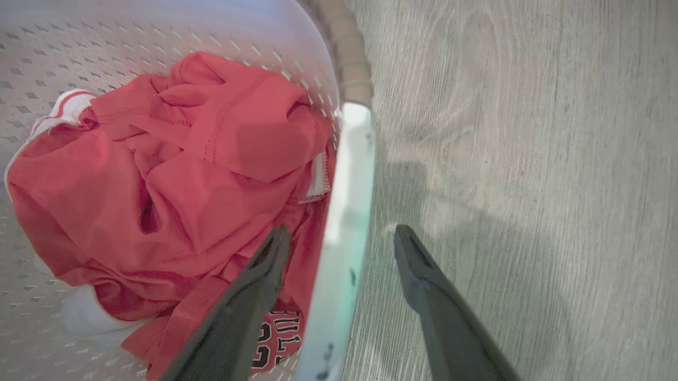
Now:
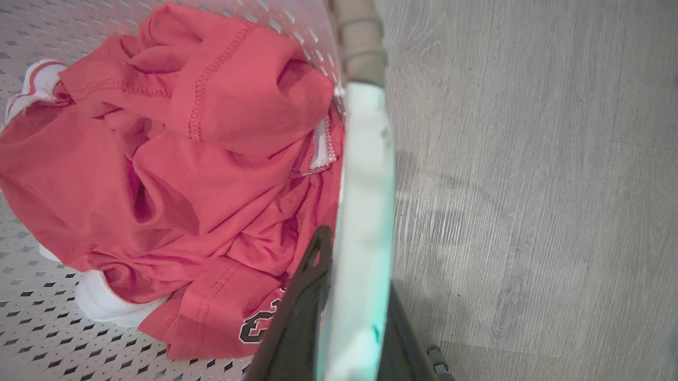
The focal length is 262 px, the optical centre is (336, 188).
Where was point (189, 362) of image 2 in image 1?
out of view
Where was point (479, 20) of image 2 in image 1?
[534, 97]
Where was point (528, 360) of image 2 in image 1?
out of view
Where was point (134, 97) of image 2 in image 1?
moved
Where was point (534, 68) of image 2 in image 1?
[623, 176]
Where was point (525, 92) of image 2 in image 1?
[609, 216]
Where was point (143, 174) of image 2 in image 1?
moved
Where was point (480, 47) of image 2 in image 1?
[537, 140]
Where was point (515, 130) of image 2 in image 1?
[592, 277]
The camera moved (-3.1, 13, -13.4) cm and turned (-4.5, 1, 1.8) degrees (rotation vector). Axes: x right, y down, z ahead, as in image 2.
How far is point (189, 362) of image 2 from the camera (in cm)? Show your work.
Same point in image 1: out of view, so can't triangulate
Estimated depth ≈ 15.4 cm
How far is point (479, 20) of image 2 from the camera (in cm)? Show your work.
Same point in image 1: (534, 97)
Lens distortion: small
Without the rotation = (534, 97) rotated by (4.5, -1, -1.8) degrees = (530, 68)
Parallax in x = 530 - 479 = 51 px
Pixels from centre = 530 - 336 = 194 px
Depth = (focal length · move right - pixels from centre · move ahead) / parallax = (262 · (-3.1) - 194 · (-13.4)) / 51 = (-812.2 - (-2599.6)) / 51 = 1787.4 / 51 = 35.0 cm
